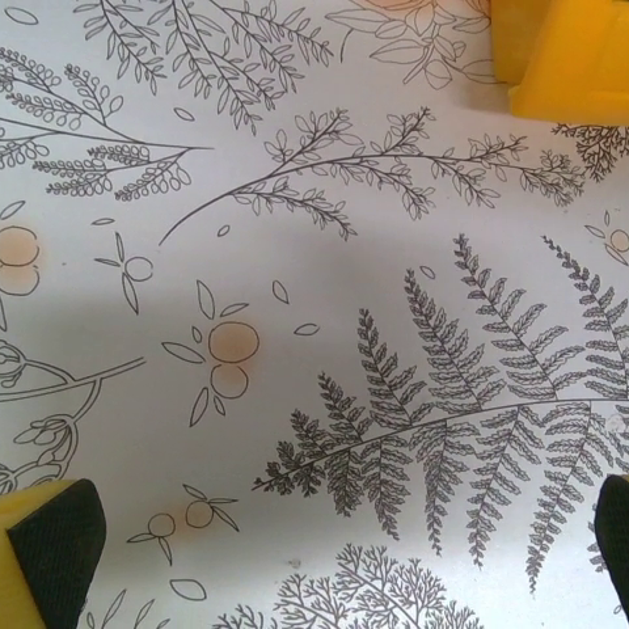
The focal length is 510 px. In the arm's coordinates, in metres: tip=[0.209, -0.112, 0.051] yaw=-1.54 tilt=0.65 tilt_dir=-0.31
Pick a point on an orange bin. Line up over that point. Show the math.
Orange bin: pixel (589, 62)
Spot straight below the gripper: (308, 471)
Offset right in the picture ≈ 0.061 m
Offset up in the picture ≈ 0.099 m
Picture right, in the arm's axes = (cos(yaw), sin(yaw)) = (cos(-1.54), sin(-1.54)) = (0.031, -1.000)
Picture up, in the arm's axes = (-sin(yaw), cos(yaw)) = (1.000, 0.031)
Move = offset right × picture right + offset up × picture up = 0.061 × (0.031, -1.000) + 0.099 × (1.000, 0.031) = (0.101, -0.058) m
Goal = tip + move = (0.209, -0.112) + (0.101, -0.058) = (0.310, -0.170) m
Distance to move = √(0.101² + (-0.058)²) = 0.116 m
Lined up before the move (within 0.02 m)? 0.116 ≥ 0.02, so no
